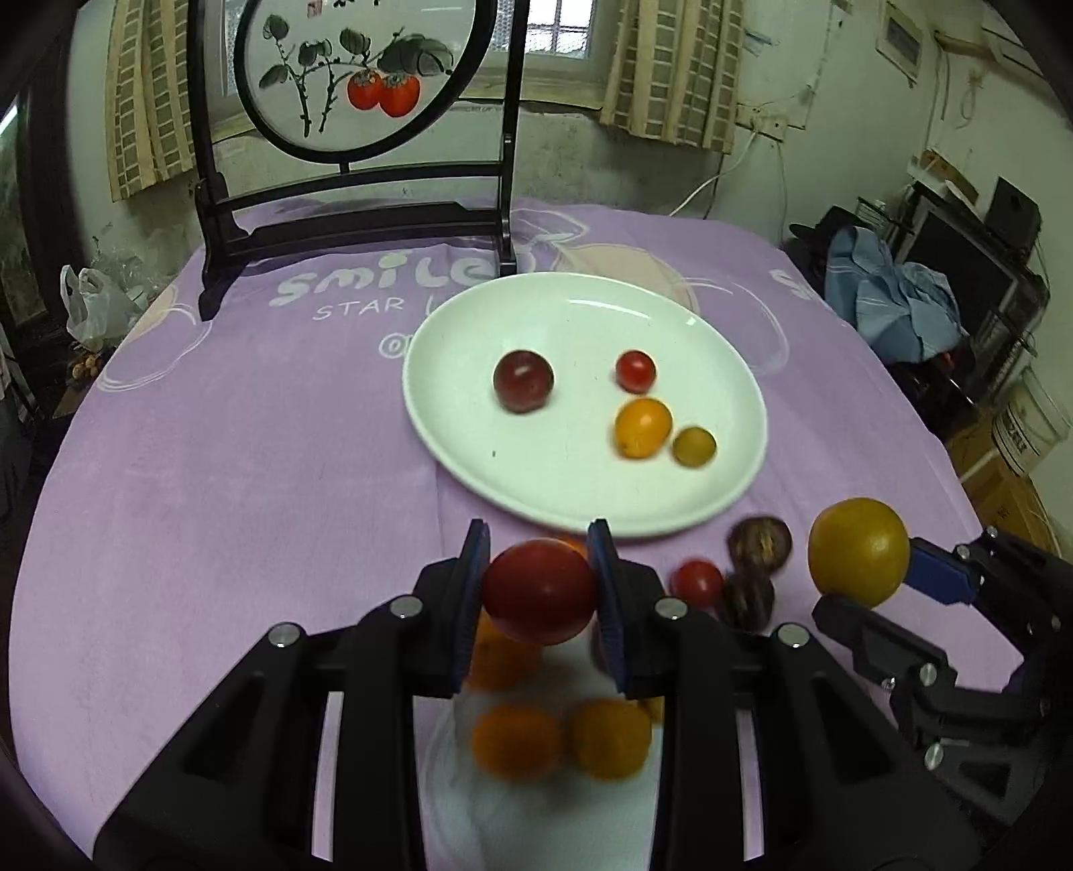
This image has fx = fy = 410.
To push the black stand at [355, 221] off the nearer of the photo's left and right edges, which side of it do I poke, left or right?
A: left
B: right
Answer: B
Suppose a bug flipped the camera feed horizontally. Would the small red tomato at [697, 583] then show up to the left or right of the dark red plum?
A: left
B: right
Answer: A
